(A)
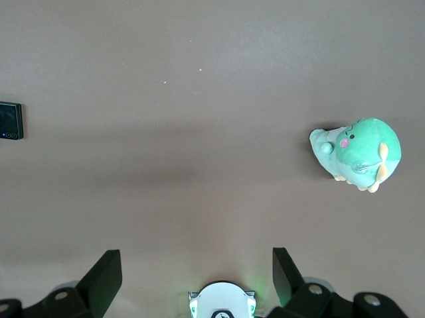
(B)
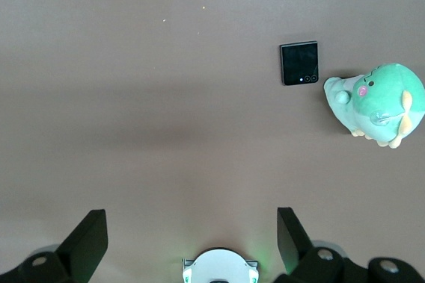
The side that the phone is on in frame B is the right.
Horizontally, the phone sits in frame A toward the left.
